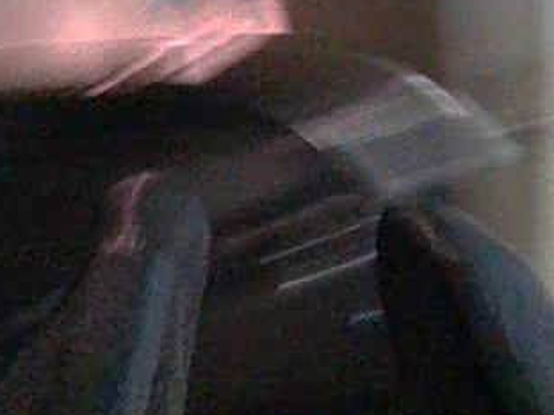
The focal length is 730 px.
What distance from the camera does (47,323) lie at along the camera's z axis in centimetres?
6.9

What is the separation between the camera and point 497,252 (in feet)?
0.265

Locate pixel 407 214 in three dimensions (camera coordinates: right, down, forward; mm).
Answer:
(16, 1, 91)

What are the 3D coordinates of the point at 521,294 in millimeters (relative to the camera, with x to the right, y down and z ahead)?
(24, 8, 74)

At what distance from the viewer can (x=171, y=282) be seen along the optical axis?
0.249 ft

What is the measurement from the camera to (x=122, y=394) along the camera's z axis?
0.062 metres

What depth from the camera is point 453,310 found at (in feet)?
0.247

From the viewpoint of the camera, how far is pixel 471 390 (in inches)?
2.76

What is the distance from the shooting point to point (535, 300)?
0.074 m

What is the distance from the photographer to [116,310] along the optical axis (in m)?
0.068

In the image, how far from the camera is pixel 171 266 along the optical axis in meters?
0.078
